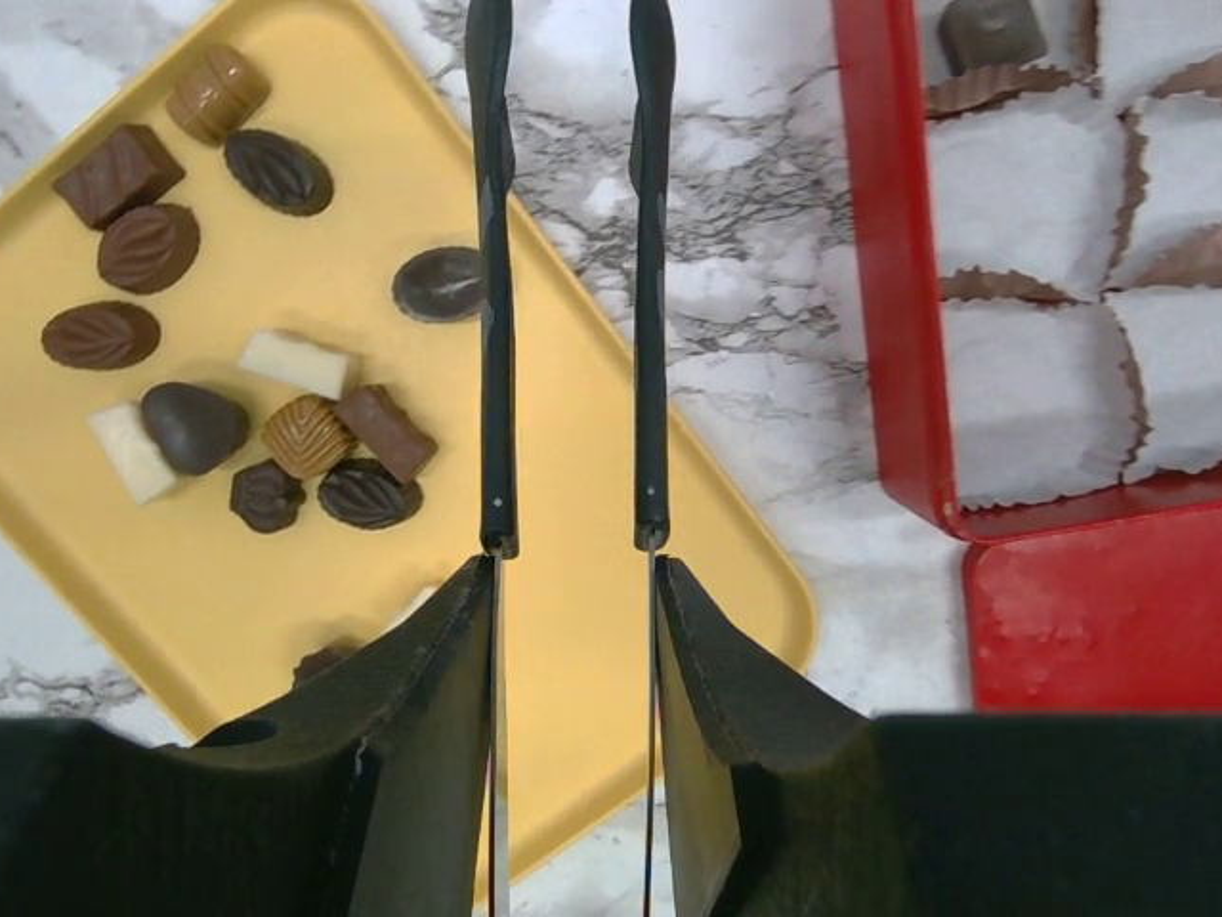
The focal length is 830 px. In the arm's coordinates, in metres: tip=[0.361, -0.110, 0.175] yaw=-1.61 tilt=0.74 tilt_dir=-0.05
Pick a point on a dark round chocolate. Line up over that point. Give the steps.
Dark round chocolate: at (438, 287)
Spot straight below the gripper: (588, 463)
Error right in the picture ≈ -0.049 m
Error up in the picture ≈ 0.062 m
Picture right, in the arm's axes = (cos(yaw), sin(yaw)) = (cos(-1.61), sin(-1.61)) = (-0.039, -0.999)
Picture up, in the arm's axes = (-sin(yaw), cos(yaw)) = (0.999, -0.039)
Move = error right × picture right + error up × picture up = -0.049 × (-0.039, -0.999) + 0.062 × (0.999, -0.039) = (0.064, 0.047) m
Goal = tip + move = (0.361, -0.110) + (0.064, 0.047) = (0.425, -0.063) m
Length of the move = √(0.064² + 0.047²) = 0.079 m
Lined up to begin with (within 0.02 m)? 0.079 ≥ 0.02, so no
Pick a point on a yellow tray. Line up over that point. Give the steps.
Yellow tray: at (212, 600)
Spot straight below the gripper: (588, 463)
Error right in the picture ≈ -0.143 m
Error up in the picture ≈ -0.053 m
Picture right, in the arm's axes = (cos(yaw), sin(yaw)) = (cos(-1.61), sin(-1.61)) = (-0.039, -0.999)
Picture up, in the arm's axes = (-sin(yaw), cos(yaw)) = (0.999, -0.039)
Move = error right × picture right + error up × picture up = -0.143 × (-0.039, -0.999) + (-0.053) × (0.999, -0.039) = (-0.047, 0.145) m
Goal = tip + move = (0.361, -0.110) + (-0.047, 0.145) = (0.314, 0.035) m
Length of the move = √((-0.047)² + 0.145²) = 0.152 m
Lined up to begin with (within 0.02 m)? 0.152 ≥ 0.02, so no
